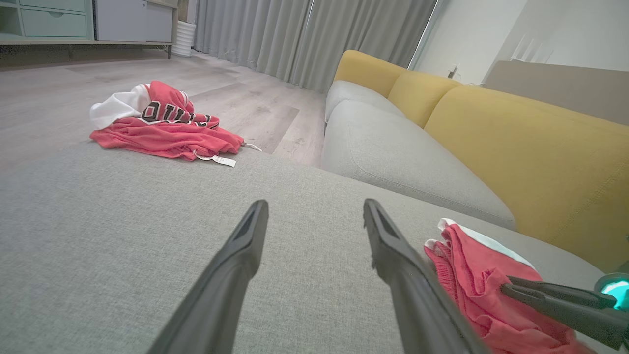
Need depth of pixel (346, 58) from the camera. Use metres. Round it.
2.64 metres
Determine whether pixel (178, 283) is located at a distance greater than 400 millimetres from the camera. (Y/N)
N
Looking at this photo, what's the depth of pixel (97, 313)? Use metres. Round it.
0.16 metres
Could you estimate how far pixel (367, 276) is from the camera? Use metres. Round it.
0.25 metres
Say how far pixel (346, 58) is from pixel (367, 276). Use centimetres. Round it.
285 centimetres
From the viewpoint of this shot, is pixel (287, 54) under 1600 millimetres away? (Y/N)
N
